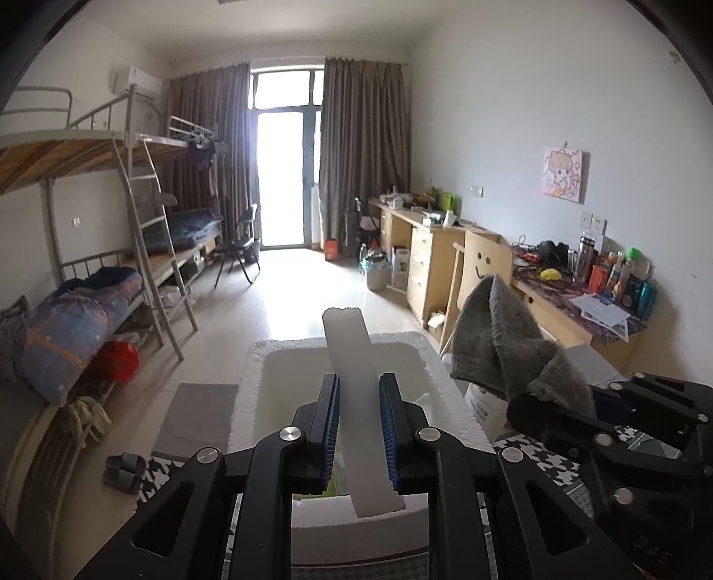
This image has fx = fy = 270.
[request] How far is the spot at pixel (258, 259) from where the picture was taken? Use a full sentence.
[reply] The depth at the spot at pixel (258, 259) is 9.9 feet.
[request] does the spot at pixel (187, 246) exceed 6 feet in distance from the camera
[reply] yes
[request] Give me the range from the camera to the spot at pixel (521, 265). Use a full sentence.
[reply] The spot at pixel (521, 265) is at a depth of 3.5 feet.
